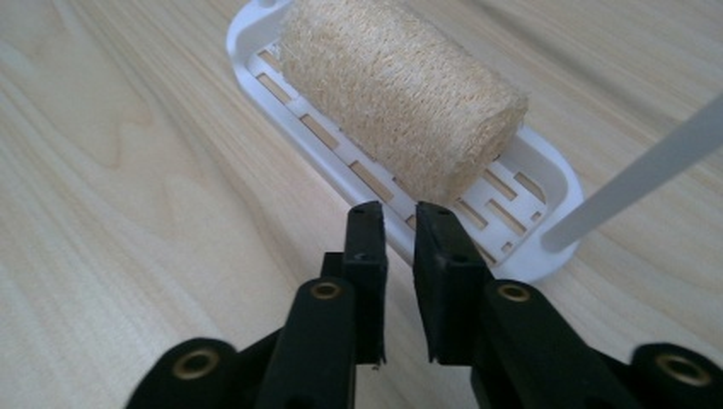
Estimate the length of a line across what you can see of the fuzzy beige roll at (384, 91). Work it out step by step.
Physical size ≈ 4.3 cm
Opposite edges: (350, 135), (435, 29)
Size in the image = √((435 - 350)² + (135 - 29)²) = 136 px
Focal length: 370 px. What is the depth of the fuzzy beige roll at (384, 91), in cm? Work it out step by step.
Distance from the camera = focal length × physical size / size in the image = 370 × 4.3 / 136 = 11.7 cm
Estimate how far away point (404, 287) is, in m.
0.129
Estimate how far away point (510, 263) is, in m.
0.119
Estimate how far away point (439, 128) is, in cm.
10.7
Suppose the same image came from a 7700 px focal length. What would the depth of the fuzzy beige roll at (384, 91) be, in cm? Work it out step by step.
Distance from the camera = focal length × physical size / size in the image = 7700 × 4.3 / 136 = 243.5 cm
